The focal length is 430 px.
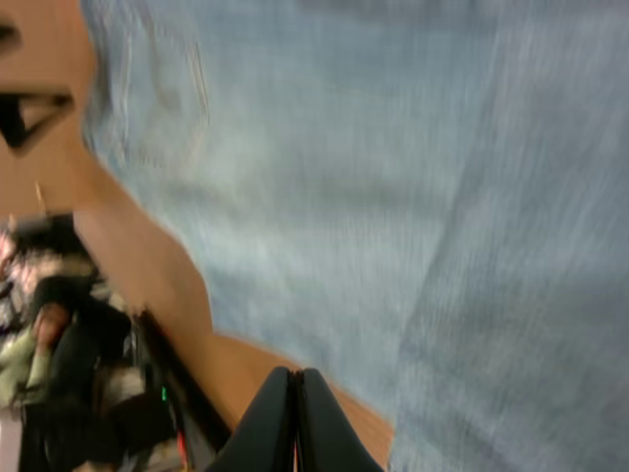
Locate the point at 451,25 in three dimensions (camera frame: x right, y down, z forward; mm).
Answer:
(57, -88, 180)

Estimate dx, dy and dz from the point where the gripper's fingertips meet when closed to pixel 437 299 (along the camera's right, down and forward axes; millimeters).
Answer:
(64, -4, 113)

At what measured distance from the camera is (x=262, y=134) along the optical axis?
0.286 meters

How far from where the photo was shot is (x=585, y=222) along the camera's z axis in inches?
6.10

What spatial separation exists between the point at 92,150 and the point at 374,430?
42.5cm

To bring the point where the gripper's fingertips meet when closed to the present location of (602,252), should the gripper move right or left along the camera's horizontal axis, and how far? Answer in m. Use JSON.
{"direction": "right", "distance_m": 0.106}

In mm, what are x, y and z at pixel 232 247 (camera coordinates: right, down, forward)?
(-61, 8, 313)

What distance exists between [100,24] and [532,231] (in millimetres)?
447

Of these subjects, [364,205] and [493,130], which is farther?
[364,205]

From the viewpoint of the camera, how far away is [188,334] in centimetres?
46.0

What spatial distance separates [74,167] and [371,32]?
71.9cm

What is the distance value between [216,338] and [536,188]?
32.0 cm

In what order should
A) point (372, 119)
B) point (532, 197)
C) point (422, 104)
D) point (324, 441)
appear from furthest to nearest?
point (372, 119), point (422, 104), point (532, 197), point (324, 441)

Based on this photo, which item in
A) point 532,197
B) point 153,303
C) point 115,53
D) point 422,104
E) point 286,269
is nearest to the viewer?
point 532,197

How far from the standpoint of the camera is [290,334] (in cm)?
29.6

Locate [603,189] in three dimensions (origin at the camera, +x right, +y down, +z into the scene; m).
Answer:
(0.099, -0.016, 0.149)

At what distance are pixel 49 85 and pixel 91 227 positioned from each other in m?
0.255

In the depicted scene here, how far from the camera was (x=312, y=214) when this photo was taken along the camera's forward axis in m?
0.264

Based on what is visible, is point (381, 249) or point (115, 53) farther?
point (115, 53)

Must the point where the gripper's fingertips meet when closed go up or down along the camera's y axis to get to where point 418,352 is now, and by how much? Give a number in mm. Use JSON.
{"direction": "down", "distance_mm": 25}

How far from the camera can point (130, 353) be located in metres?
0.543

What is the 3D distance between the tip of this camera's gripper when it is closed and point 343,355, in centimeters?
17.9

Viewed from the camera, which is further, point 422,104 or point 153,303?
point 153,303

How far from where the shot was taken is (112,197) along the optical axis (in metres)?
0.593

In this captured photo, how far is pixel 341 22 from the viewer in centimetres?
22.4

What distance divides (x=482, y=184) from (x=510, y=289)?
0.045 metres

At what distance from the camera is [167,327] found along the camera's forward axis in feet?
1.667
